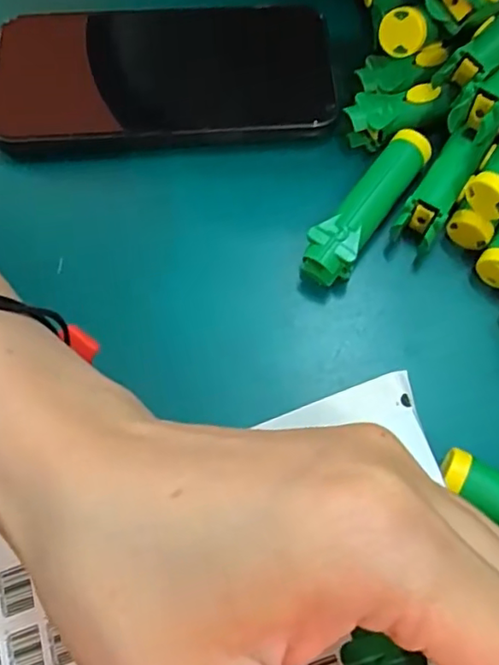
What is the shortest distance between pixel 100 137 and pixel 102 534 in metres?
0.201

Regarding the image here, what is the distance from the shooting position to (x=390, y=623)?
0.109m

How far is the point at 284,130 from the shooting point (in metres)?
0.277

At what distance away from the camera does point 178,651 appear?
0.114 metres

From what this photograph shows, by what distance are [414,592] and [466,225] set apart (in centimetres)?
18.3

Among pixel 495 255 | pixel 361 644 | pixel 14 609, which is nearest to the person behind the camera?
pixel 361 644

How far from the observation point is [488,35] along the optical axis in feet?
0.864

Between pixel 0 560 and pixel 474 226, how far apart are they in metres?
0.221

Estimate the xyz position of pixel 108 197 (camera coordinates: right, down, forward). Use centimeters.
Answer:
(-6.9, -6.6, 29.8)

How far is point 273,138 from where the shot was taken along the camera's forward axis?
0.918ft

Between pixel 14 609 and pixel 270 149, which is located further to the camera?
pixel 270 149

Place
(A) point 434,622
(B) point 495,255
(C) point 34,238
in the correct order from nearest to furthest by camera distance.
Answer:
(A) point 434,622 → (B) point 495,255 → (C) point 34,238

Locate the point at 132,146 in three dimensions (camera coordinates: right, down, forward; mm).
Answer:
(-54, -86, 280)

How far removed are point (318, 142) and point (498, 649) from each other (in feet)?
0.748

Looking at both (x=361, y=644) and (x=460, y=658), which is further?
(x=361, y=644)

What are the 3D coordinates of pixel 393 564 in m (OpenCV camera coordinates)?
(0.025, 0.040, 0.107)

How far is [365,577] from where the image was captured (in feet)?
0.350

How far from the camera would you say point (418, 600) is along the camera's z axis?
0.349 feet

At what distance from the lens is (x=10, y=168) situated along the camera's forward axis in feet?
0.934

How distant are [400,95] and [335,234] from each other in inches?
3.26

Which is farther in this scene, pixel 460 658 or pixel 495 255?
pixel 495 255

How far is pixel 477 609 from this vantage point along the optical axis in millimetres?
108
